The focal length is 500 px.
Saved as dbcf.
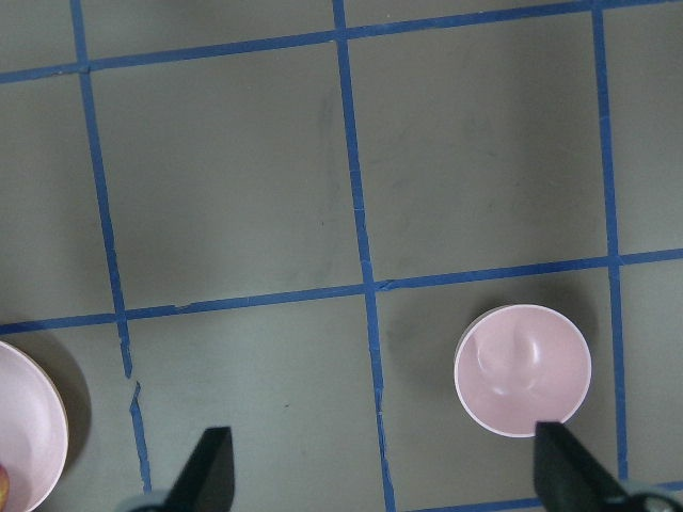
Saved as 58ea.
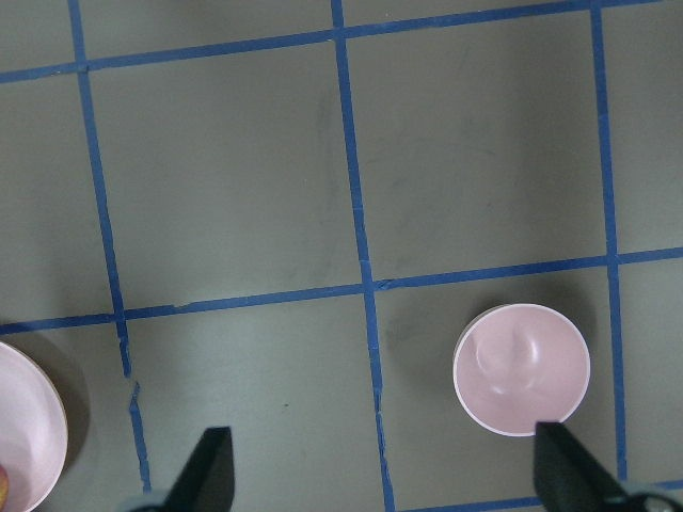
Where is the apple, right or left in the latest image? left
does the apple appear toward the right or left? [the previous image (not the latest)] left
